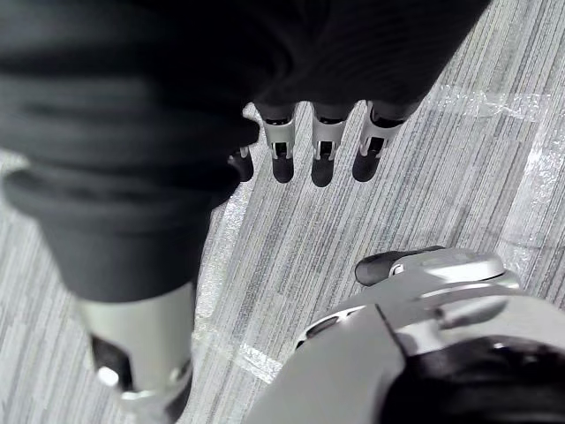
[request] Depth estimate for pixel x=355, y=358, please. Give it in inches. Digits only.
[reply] 5
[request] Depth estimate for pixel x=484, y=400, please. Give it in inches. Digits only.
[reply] 4
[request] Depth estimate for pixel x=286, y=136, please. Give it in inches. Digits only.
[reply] 6
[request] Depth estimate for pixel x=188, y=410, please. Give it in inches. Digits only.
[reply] 26
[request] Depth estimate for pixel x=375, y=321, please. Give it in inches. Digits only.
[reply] 5
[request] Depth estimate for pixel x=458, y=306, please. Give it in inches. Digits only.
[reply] 5
